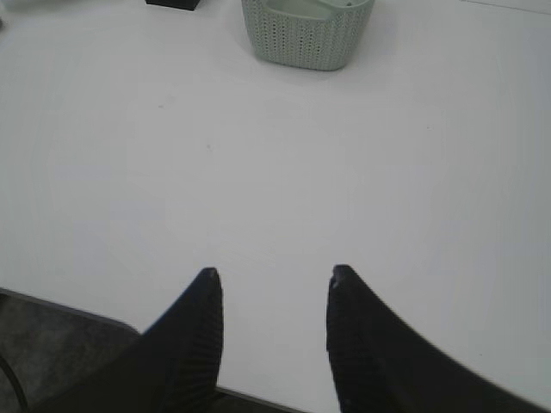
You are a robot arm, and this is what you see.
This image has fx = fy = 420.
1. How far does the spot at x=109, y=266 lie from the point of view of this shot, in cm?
36.3 centimetres
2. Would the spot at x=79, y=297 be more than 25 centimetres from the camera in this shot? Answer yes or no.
Yes
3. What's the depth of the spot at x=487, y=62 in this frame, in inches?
21.1 inches
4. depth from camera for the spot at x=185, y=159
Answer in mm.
433 millimetres
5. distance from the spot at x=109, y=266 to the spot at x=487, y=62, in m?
0.496 metres
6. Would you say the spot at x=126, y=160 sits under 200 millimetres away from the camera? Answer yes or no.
No
